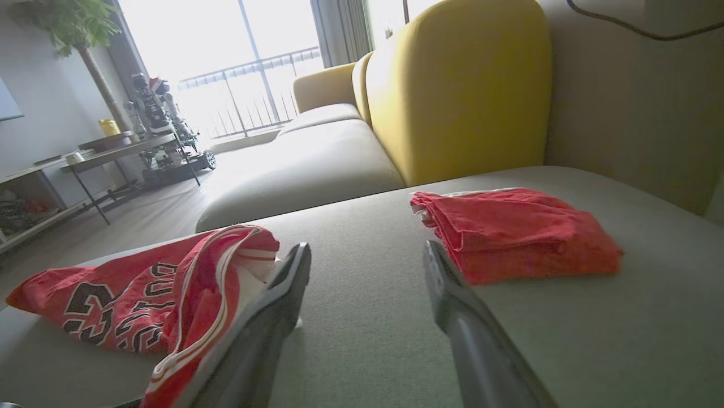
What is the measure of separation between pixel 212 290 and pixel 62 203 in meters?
2.82

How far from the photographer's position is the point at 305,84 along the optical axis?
2712 millimetres

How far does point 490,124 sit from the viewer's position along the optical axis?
591mm

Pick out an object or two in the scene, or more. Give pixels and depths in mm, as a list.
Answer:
- folded red cloth [520,232]: 261 mm

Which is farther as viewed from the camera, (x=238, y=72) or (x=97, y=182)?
(x=238, y=72)

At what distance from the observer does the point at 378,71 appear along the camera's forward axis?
986 millimetres

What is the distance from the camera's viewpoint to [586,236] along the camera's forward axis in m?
0.24

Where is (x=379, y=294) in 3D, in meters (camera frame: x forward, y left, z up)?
(0.278, -0.018, -0.089)

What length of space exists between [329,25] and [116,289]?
3678mm

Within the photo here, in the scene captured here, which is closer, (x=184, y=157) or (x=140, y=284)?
(x=140, y=284)

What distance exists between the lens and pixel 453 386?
19.5 centimetres

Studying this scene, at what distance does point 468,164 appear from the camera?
630 mm

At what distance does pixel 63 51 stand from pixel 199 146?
139.6 cm

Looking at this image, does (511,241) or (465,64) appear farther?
(465,64)

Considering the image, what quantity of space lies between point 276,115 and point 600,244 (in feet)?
13.23

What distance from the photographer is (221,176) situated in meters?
2.59

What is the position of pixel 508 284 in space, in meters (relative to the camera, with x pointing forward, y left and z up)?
(0.255, -0.133, -0.073)

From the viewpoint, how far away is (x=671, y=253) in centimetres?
25.1
